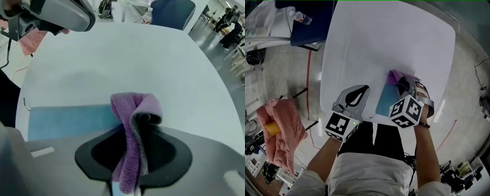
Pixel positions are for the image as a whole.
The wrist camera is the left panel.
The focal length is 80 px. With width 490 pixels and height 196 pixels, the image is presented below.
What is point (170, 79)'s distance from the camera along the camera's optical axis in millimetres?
175

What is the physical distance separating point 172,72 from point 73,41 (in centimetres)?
29.2

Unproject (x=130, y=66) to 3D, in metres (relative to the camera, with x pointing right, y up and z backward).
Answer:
(0.018, 0.071, -0.181)

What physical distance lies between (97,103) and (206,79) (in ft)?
1.01

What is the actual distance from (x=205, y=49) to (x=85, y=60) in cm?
209.2

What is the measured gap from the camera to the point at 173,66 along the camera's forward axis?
18.8 cm

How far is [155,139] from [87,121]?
0.348 feet

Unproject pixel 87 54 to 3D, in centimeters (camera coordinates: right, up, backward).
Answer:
(-8.8, 10.3, -18.7)

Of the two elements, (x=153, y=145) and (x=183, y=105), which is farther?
(x=183, y=105)

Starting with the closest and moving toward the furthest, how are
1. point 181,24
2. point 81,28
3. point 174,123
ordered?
point 81,28
point 174,123
point 181,24

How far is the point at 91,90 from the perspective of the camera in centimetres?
15.8

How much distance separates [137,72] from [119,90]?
5.8 centimetres

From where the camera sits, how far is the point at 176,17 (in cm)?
35.9

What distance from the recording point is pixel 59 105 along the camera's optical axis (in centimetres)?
14.5

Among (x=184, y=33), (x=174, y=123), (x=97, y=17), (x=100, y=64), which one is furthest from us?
(x=97, y=17)

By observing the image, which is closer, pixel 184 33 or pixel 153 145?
pixel 153 145

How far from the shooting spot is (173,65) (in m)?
0.19

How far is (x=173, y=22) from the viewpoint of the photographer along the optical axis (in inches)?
15.47

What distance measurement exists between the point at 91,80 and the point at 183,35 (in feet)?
1.40

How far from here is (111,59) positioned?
0.18 m

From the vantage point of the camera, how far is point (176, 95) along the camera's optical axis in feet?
0.53

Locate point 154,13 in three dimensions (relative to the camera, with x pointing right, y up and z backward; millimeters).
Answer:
(258, 729, -479)
